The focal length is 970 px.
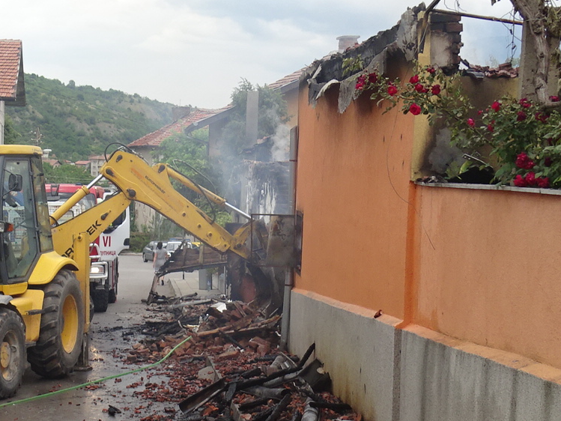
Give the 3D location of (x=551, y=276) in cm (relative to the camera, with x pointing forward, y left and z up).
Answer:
(601, -157, -40)

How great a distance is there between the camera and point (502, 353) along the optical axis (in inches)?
259

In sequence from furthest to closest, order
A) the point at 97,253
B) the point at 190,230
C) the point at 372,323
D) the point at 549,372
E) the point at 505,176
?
the point at 97,253
the point at 190,230
the point at 372,323
the point at 505,176
the point at 549,372

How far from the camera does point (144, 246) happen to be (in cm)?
4546

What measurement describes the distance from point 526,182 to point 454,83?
1918mm

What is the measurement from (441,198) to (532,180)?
123 cm

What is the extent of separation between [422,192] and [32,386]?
238 inches

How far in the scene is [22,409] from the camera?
10.4 m

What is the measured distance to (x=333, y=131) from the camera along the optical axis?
11.8 meters

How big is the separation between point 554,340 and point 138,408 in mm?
5856

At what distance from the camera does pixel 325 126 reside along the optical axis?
40.1ft

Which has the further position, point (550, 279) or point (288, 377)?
point (288, 377)

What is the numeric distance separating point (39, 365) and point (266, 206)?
942 cm

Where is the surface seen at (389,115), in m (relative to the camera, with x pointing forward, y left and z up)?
(9.37, -0.99, 0.88)

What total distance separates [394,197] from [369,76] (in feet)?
3.70

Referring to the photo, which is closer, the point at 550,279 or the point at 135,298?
the point at 550,279

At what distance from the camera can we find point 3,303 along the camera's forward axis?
10.8 meters

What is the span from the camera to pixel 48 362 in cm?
1212

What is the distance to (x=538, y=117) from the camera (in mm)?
7459

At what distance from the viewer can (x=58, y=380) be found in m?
12.5

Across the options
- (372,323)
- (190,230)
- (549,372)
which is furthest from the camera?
(190,230)

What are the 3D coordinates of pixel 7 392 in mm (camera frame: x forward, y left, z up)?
(10672, 3109, -2080)
